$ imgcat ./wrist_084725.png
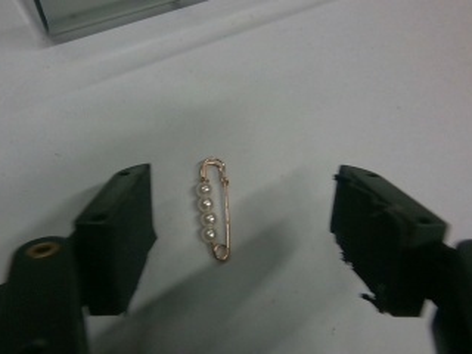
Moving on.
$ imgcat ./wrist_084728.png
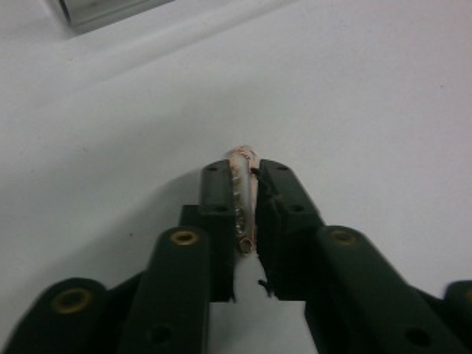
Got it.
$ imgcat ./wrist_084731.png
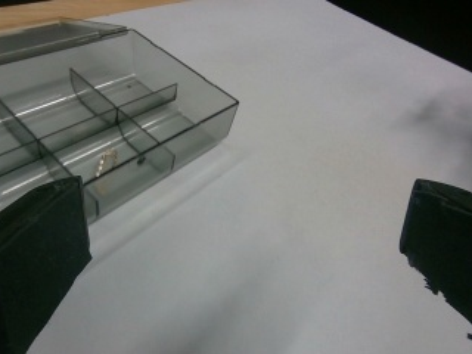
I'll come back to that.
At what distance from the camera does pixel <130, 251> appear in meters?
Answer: About 0.183 m
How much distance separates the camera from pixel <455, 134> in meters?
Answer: About 0.377 m
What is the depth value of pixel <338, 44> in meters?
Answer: About 0.470 m
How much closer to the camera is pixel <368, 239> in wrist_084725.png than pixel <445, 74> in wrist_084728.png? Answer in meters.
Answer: 0.072 m
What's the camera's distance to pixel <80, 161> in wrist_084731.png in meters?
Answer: About 0.209 m
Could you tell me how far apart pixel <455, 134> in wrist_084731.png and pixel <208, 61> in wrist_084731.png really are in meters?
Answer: About 0.289 m
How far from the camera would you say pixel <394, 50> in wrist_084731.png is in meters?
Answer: About 0.509 m
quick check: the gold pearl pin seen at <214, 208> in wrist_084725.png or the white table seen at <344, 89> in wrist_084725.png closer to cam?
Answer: The gold pearl pin
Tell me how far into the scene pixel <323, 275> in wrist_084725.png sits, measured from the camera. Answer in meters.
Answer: About 0.120 m
